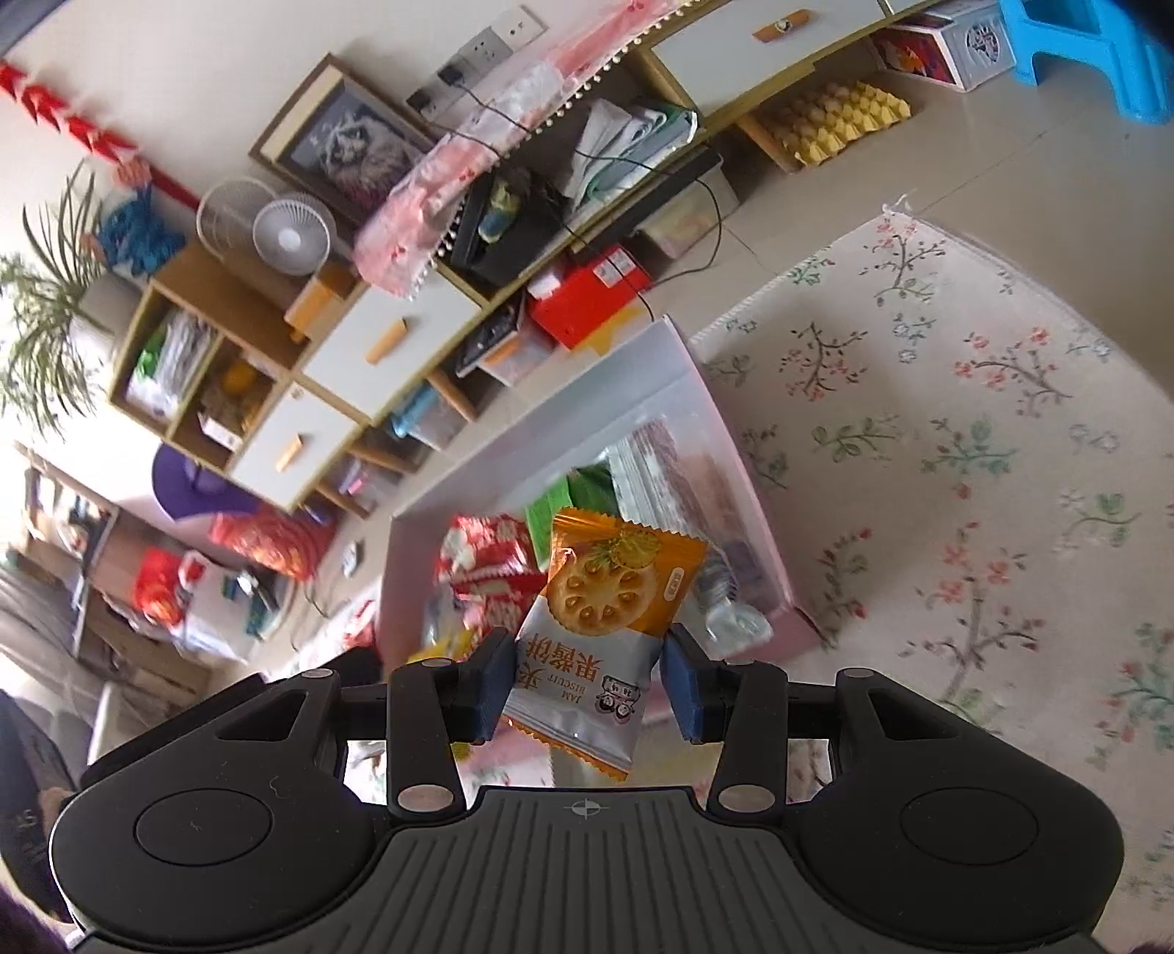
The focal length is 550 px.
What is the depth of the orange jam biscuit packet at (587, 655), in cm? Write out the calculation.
Actual span: about 6.0 cm
Edges: (556, 745), (634, 523)
Span in pixels = sqrt((634 - 556)^2 + (745 - 523)^2) = 235 px
Depth = focal length * actual span / span in pixels = 550 * 6.0 / 235 = 14.0 cm
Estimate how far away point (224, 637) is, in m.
1.539
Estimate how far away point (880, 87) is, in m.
0.829
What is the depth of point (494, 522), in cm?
32.9
